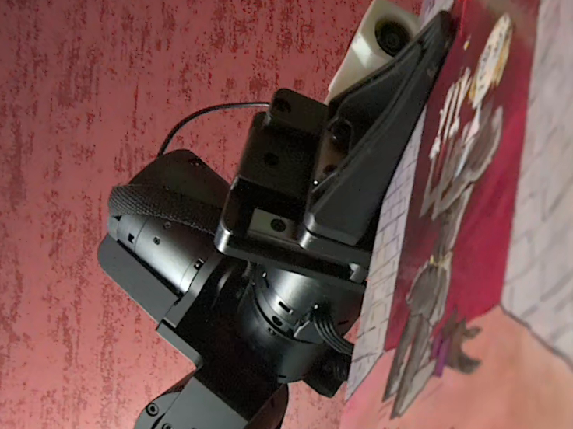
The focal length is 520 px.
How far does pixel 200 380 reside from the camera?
279 mm

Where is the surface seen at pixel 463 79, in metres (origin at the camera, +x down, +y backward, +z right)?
(-0.034, -0.132, 0.046)

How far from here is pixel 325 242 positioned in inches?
7.71

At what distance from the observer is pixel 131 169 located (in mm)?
760

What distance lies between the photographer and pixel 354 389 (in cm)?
15.9

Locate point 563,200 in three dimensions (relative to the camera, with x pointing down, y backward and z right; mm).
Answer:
(-2, -62, 36)

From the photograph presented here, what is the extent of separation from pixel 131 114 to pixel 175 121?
5.8 cm

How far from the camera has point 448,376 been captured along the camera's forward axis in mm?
89

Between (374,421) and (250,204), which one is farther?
(250,204)

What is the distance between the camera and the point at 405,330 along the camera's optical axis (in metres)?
0.123

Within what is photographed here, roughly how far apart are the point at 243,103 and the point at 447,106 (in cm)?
34.6

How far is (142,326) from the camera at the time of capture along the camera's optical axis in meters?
0.739

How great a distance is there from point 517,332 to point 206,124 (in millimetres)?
683

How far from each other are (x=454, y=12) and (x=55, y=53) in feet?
2.418

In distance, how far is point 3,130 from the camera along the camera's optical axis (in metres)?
0.825

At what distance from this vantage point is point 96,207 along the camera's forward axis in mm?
772

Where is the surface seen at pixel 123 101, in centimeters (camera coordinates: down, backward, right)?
(-13.4, -77.1, -19.0)

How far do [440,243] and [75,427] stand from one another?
2.431 ft

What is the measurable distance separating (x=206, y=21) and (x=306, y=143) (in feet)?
1.842
